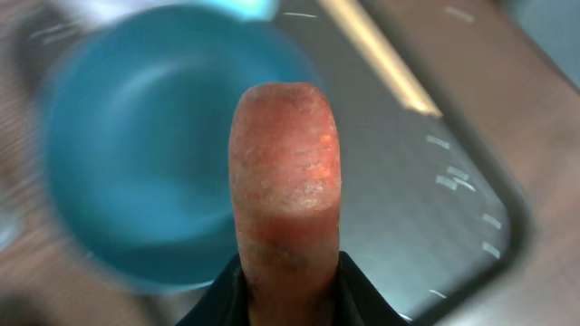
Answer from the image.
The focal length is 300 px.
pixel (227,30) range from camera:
23 cm
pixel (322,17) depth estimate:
27 cm
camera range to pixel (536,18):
25 cm
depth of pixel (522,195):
25 cm
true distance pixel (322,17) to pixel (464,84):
14 cm
